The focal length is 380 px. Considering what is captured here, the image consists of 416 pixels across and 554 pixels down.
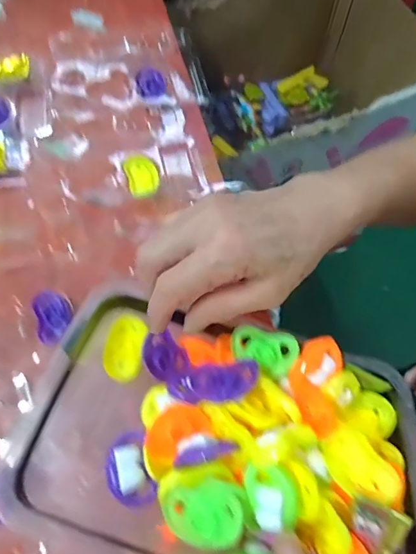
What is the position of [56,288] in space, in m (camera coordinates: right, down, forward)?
(-0.143, 0.011, 0.361)

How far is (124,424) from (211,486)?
0.13m

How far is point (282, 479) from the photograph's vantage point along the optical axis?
21.8 centimetres

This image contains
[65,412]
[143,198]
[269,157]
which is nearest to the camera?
[65,412]

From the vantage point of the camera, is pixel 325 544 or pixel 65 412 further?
pixel 65 412

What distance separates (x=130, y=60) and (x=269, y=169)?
271 millimetres

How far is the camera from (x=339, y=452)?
23.5 centimetres

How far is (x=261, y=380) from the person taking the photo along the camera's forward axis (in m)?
0.25

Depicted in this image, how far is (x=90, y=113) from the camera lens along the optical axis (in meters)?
0.43

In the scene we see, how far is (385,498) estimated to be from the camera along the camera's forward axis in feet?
0.73

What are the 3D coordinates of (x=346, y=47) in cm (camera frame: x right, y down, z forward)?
(36.3, -60.1, 99.9)

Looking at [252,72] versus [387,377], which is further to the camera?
[252,72]

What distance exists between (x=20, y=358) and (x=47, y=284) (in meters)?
0.07

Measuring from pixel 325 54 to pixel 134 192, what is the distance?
90.5 cm

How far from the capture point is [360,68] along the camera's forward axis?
1.06m

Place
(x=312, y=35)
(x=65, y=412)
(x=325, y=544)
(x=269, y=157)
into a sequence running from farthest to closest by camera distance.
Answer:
1. (x=312, y=35)
2. (x=269, y=157)
3. (x=65, y=412)
4. (x=325, y=544)

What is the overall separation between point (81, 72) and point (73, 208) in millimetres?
188

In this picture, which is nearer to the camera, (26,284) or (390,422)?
(390,422)

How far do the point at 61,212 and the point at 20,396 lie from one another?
0.588 ft

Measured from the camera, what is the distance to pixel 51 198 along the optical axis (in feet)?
1.30

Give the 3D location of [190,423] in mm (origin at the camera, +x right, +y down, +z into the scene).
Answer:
(-11, 95, 248)

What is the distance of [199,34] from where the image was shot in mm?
786

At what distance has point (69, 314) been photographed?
1.163ft
